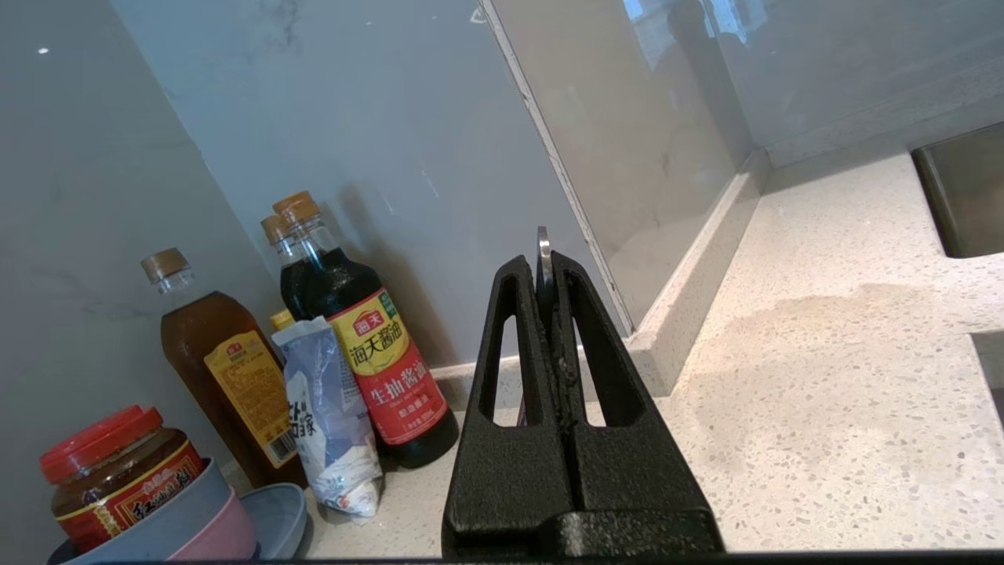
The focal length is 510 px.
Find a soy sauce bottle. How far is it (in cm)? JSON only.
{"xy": [332, 287], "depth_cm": 41.8}
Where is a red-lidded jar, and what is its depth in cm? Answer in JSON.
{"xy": [127, 464], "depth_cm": 35.5}
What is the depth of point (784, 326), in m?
0.387
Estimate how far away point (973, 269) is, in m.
0.347
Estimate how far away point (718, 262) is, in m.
0.526
